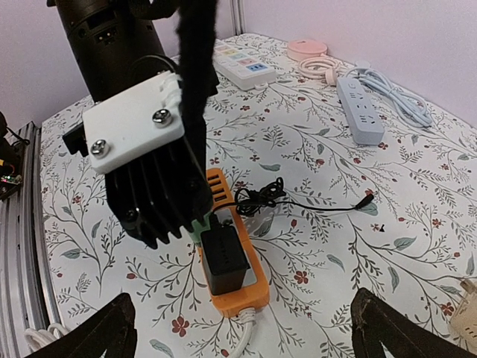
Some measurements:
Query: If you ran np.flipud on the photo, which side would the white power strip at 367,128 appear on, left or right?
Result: Right.
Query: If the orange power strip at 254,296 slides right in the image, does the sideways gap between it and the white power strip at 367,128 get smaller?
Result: Yes.
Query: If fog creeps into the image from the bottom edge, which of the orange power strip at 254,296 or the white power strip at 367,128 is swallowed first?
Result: The orange power strip.
